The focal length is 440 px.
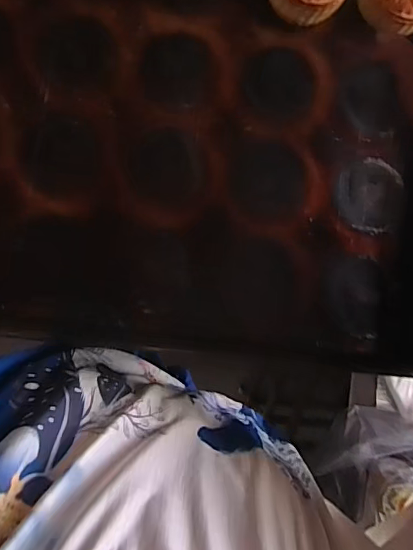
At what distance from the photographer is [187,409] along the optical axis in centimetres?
37.5

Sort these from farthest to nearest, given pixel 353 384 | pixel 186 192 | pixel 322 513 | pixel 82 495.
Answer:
pixel 353 384, pixel 186 192, pixel 322 513, pixel 82 495

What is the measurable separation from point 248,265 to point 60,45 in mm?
260

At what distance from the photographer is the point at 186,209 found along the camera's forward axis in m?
0.381

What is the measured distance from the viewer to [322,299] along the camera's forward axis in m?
0.412

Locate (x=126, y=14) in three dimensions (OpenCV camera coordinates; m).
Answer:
(-0.074, -0.244, 0.362)

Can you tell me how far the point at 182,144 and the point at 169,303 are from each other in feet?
0.467

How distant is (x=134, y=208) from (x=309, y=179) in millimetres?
165

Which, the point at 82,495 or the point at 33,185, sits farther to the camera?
the point at 33,185

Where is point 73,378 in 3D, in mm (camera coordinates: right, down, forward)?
(-102, 72, 339)

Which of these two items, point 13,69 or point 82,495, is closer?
point 82,495

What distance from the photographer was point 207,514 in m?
0.281

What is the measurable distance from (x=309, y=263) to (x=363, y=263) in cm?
5.1

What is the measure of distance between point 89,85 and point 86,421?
27.4cm

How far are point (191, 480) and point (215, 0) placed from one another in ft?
1.283

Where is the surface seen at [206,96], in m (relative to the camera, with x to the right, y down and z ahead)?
(-0.001, -0.169, 0.381)

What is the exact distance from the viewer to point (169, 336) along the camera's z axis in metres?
0.365

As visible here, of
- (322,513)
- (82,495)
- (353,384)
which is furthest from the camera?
(353,384)

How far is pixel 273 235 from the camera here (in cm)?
40.2

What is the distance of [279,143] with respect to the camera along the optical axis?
0.397 m

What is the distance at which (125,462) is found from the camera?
0.283 meters

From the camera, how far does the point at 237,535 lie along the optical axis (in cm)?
27.8

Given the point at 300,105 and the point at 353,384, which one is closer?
the point at 300,105
